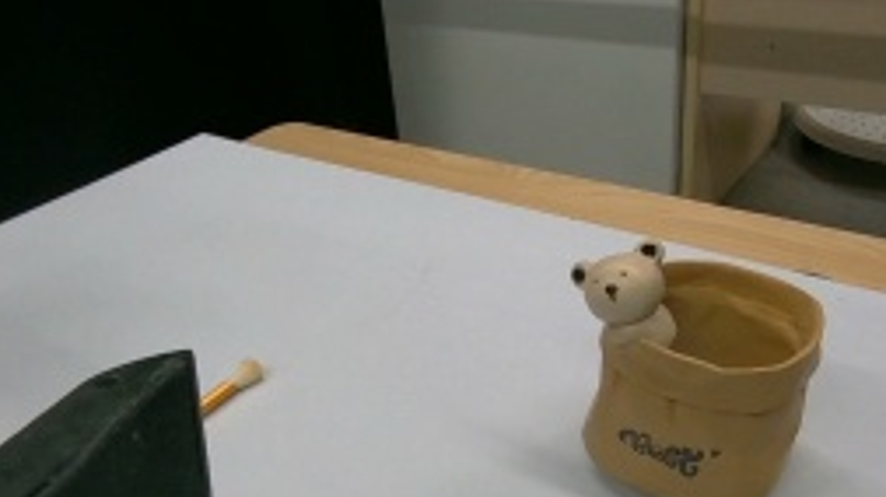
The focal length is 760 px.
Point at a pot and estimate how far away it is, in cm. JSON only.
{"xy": [698, 400], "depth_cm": 26.0}
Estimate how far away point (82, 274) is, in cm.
51.0
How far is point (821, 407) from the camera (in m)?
0.339
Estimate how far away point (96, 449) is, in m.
0.068
